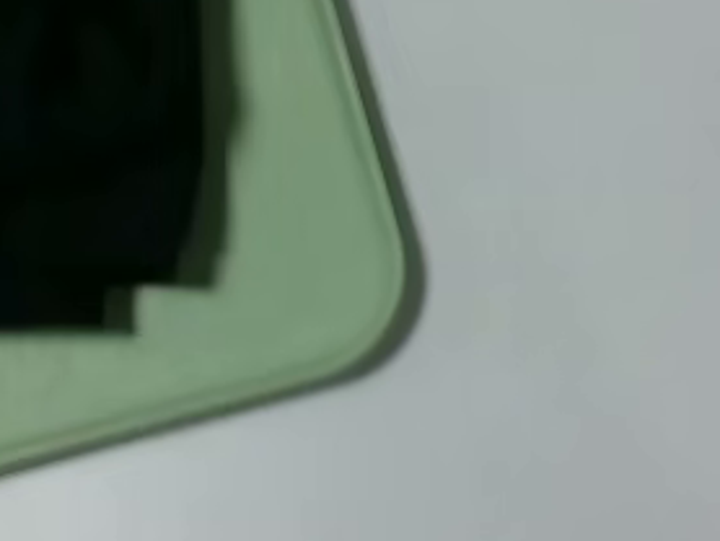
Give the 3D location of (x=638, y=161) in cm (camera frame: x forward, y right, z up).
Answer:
(47.8, 8.4, 3.3)

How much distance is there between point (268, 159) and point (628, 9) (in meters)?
0.12

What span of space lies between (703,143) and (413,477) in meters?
0.13

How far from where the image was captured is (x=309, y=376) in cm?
46.2

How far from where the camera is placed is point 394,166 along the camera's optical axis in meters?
0.48

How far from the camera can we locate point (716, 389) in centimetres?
46.5

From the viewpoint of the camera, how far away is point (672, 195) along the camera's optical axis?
0.47 meters

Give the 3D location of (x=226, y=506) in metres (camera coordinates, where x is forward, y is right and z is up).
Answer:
(0.467, -0.039, -0.069)

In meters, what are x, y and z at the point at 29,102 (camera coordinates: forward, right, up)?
(0.442, -0.094, 0.048)

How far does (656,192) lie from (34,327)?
0.19m

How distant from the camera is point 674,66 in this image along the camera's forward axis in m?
0.48

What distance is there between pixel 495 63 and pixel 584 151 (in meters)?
0.04

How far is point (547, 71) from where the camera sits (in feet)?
1.59

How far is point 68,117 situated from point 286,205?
0.237 feet

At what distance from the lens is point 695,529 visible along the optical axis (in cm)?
45.9

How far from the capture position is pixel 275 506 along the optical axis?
466mm

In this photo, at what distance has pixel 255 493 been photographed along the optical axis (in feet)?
1.53

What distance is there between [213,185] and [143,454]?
0.274 feet
